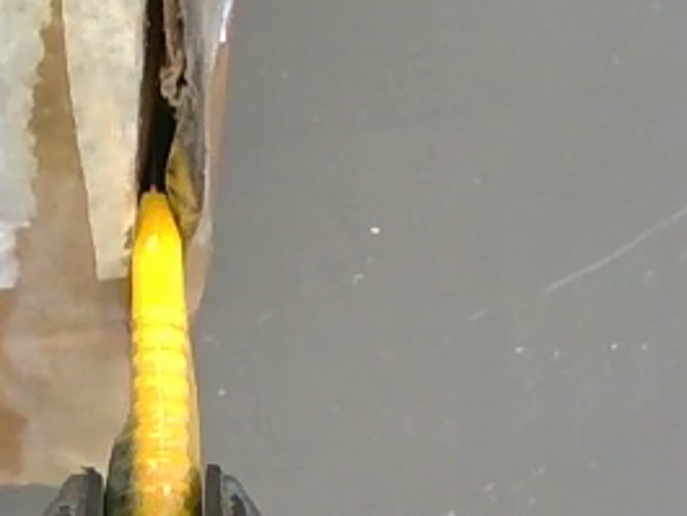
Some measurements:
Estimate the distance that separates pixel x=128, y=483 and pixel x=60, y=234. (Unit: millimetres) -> 40 millimetres
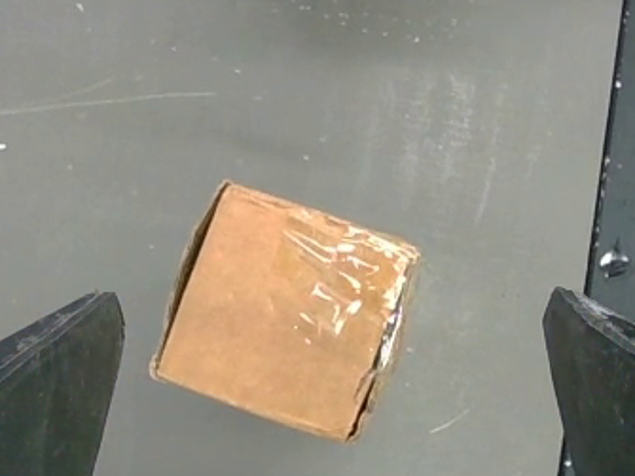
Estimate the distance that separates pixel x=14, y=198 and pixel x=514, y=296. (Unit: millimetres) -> 341 millimetres
